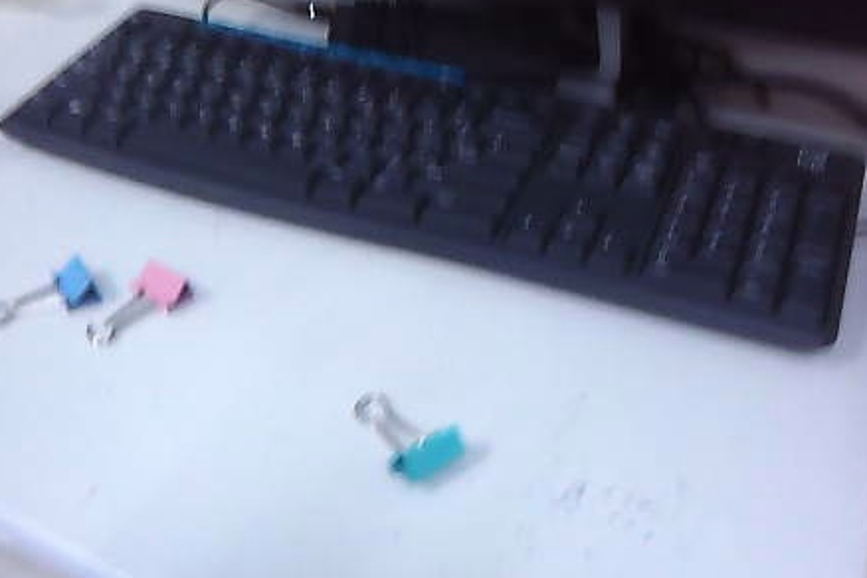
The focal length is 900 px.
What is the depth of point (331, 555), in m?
0.308
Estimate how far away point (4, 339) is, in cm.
39.0
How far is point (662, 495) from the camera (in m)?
0.328
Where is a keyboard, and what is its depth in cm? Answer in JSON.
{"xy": [644, 210], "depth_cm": 42.6}
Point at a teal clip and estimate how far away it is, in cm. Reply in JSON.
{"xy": [420, 454], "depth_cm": 32.6}
